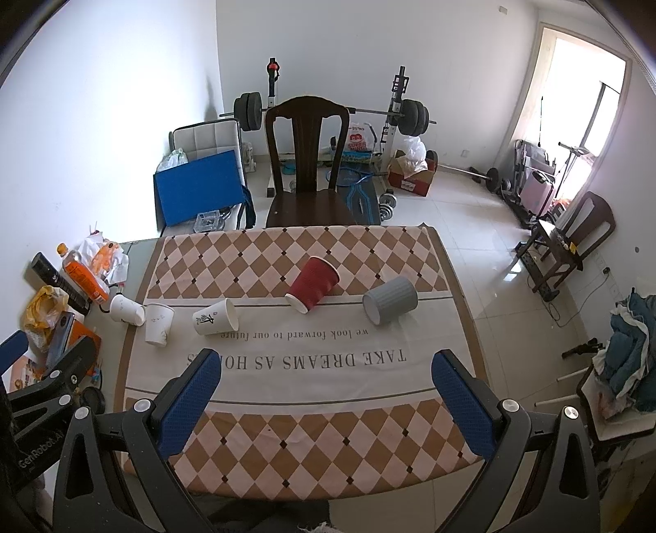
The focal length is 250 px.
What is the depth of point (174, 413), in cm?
6.7
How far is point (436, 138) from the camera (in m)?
2.157
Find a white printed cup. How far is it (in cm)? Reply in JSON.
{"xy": [219, 317], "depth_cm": 48.7}
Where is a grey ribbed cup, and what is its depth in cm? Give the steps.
Location: (386, 302)
Edge pixels: (365, 312), (414, 288)
Size in the image = √((414 − 365)² + (312 − 288)²) = 55 px
Real size ≈ 12.1 cm
Distance = focal length × real size / size in the image = 250 × 12.1 / 55 = 55.0 cm
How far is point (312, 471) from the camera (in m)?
0.376
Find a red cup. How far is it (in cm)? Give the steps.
Location: (317, 278)
Edge pixels: (298, 276), (325, 295)
Size in the image = √((325 − 298)² + (295 − 276)²) = 33 px
Real size ≈ 7.2 cm
Distance = focal length × real size / size in the image = 250 × 7.2 / 33 = 54.5 cm
